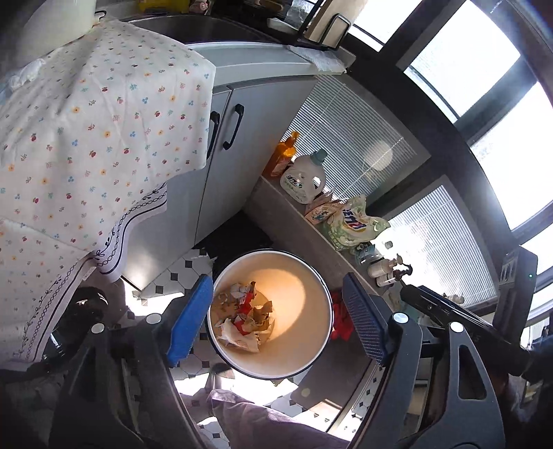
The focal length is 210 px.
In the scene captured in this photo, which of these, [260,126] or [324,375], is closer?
[260,126]

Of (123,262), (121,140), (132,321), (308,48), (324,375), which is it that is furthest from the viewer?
(324,375)

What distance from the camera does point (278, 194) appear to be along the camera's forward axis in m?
0.90

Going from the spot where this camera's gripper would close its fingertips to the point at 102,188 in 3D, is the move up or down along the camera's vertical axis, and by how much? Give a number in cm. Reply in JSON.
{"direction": "up", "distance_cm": 7.4}

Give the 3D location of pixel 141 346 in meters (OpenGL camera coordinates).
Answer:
(-0.049, -0.046, -0.056)

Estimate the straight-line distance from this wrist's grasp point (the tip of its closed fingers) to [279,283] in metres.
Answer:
0.39

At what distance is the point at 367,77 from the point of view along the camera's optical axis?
1.698 feet

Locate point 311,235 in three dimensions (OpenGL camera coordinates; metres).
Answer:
(0.155, -0.061, -0.928)

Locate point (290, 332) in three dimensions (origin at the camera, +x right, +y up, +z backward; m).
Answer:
(0.035, -0.273, -0.469)

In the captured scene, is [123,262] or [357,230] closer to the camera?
[123,262]

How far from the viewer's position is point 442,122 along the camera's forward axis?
0.45 meters

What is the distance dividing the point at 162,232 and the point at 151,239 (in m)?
0.04

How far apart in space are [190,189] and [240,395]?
37.08 inches

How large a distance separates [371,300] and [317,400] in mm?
1229

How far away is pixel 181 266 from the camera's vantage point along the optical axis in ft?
3.12

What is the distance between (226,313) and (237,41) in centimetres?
62.4

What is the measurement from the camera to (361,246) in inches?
34.18

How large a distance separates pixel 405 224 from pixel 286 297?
589mm

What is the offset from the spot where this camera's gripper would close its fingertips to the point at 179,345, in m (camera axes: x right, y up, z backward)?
(-0.039, -0.016, 0.062)

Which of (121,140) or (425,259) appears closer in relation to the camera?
(121,140)

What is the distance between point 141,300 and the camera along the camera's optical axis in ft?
2.59

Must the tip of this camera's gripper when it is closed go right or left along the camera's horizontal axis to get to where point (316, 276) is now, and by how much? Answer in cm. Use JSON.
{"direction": "right", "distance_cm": 8.0}

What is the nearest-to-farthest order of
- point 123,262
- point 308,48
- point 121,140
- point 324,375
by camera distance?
point 121,140, point 123,262, point 308,48, point 324,375

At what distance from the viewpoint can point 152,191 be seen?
323 millimetres

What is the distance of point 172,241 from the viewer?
67.0 centimetres

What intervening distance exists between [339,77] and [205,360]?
4.162 feet

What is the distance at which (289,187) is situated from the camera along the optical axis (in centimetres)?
88.1
